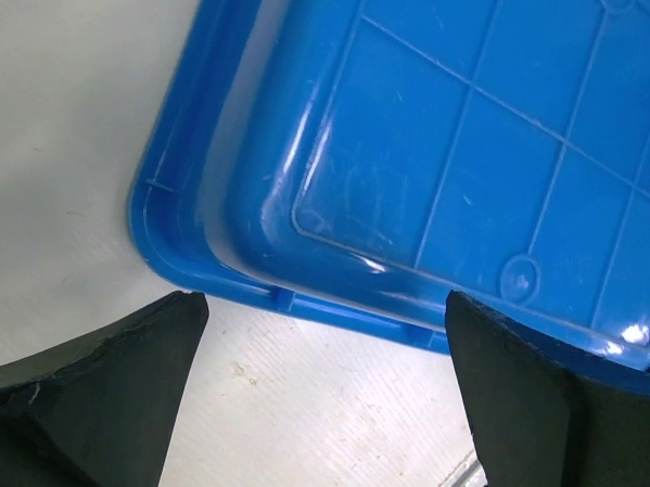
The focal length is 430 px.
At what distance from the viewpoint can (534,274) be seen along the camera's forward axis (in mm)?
185

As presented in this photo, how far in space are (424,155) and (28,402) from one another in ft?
0.448

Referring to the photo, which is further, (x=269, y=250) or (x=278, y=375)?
(x=278, y=375)

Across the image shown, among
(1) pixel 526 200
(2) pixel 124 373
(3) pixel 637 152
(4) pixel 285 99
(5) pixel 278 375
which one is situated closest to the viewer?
(2) pixel 124 373

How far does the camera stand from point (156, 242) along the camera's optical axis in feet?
0.781

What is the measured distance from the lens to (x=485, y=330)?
11.2 centimetres

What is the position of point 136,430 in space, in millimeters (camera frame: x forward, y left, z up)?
(101, 46, -45)

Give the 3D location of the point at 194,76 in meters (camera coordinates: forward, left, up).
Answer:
(0.235, 0.072, 0.093)

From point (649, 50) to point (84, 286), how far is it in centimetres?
30.4

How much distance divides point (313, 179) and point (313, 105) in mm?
24

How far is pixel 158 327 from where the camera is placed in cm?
11.5

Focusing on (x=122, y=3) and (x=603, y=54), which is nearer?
(x=603, y=54)

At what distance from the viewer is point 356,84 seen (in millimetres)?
143

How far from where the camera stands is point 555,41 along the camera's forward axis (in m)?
0.175

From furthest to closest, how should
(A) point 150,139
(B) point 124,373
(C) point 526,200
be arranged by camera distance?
(A) point 150,139 → (C) point 526,200 → (B) point 124,373

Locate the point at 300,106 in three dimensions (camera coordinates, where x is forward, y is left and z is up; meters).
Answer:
(0.136, 0.008, 0.044)

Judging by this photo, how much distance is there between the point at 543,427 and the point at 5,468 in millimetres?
93

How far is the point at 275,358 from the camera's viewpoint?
0.912 feet

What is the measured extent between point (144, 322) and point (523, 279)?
15.1 centimetres

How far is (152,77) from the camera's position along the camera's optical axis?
23.0 cm

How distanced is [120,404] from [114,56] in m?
0.196

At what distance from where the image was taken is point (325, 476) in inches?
12.00

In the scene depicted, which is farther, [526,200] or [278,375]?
[278,375]
